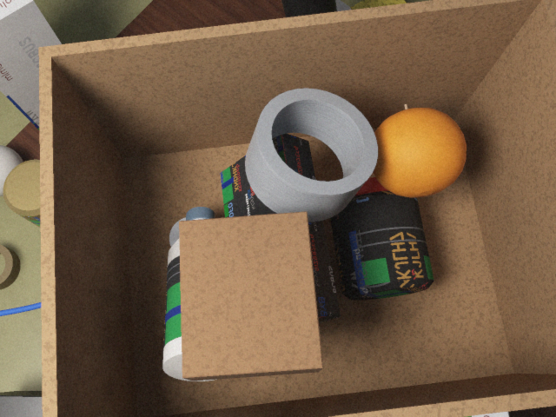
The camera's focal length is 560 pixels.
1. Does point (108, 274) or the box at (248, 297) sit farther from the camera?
point (108, 274)
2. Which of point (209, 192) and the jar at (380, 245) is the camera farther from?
point (209, 192)
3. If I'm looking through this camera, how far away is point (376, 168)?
about 48.3cm
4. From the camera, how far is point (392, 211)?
about 52.4cm
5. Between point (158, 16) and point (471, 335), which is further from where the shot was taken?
point (158, 16)
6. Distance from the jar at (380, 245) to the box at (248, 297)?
about 17.6cm
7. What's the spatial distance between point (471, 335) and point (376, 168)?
about 22.2cm
